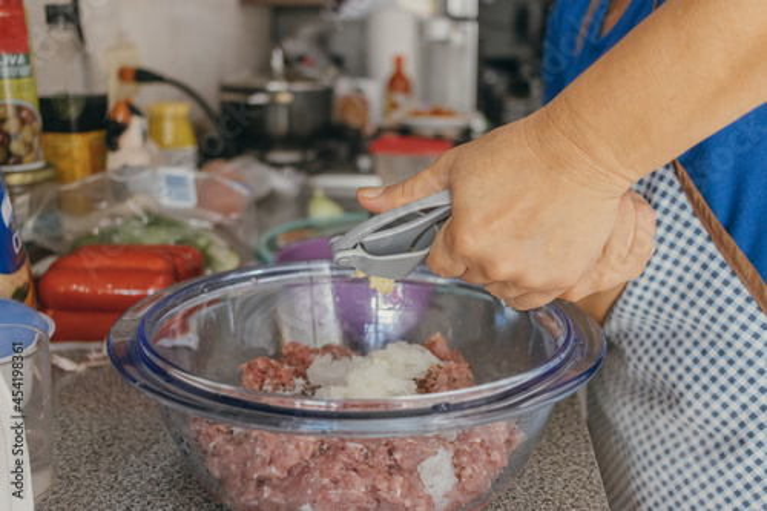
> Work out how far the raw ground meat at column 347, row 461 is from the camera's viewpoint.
595 millimeters or so.
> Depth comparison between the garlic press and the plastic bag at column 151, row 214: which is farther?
It would be the plastic bag.
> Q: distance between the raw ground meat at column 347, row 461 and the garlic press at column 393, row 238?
About 125 millimeters.
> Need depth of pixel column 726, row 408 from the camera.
That's 715 millimeters.
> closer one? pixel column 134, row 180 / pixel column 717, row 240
Pixel column 717, row 240 sits closer.
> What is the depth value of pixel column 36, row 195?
Somewhere near 884 millimeters.
